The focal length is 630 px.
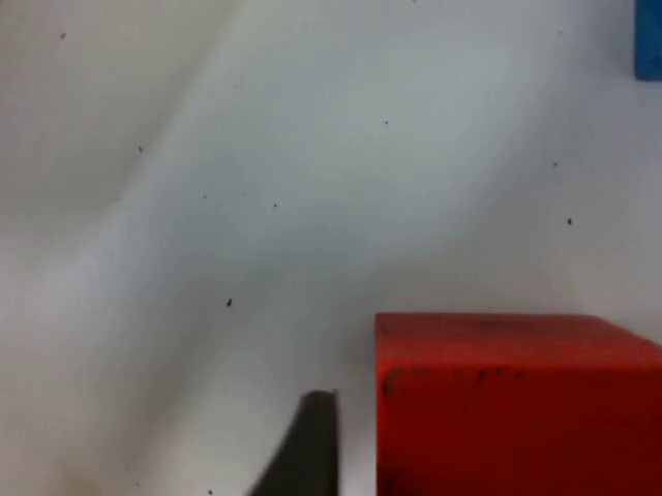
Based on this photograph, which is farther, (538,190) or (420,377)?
(538,190)

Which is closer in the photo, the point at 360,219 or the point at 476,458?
the point at 476,458

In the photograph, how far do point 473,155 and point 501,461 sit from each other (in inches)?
2.86

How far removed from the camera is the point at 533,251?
0.481ft

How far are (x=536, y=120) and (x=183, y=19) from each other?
85 mm

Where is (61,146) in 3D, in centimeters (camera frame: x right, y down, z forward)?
(-6.4, -2.9, 15.2)

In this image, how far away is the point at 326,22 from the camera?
0.480 ft

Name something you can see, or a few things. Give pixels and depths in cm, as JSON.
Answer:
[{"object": "red cube", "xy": [516, 403], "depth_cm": 10.0}]

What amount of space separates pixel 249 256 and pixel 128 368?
0.041 m

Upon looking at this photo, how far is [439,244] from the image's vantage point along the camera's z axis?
0.148 metres

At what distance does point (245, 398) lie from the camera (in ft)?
0.503

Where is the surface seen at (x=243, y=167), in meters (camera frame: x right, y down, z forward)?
(-0.020, -0.023, 0.150)

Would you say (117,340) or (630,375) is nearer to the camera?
(630,375)

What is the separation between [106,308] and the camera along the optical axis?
0.154 meters

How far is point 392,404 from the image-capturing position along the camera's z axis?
0.101 meters

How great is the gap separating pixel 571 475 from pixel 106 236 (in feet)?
0.372

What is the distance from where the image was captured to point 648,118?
0.143 meters

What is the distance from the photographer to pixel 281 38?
0.483 ft
